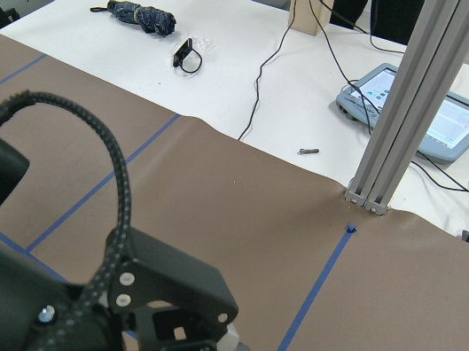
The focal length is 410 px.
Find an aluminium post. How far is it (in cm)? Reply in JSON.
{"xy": [397, 134], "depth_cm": 54.7}
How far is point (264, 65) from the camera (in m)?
1.10
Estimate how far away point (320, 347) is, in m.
0.54
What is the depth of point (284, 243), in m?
0.64
